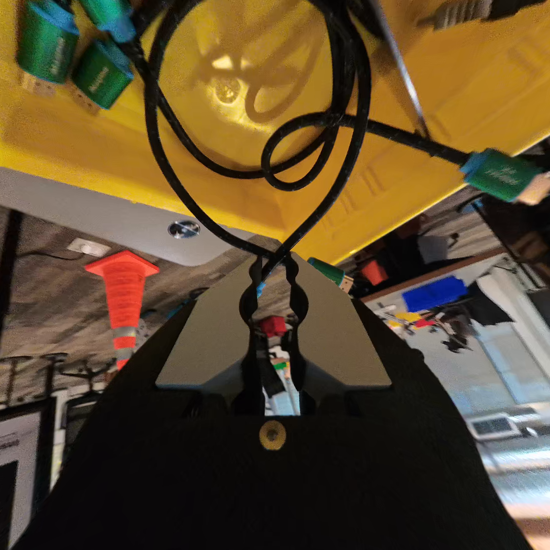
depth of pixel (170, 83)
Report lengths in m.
0.14
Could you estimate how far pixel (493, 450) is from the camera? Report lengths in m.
3.54
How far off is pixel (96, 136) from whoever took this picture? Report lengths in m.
0.15
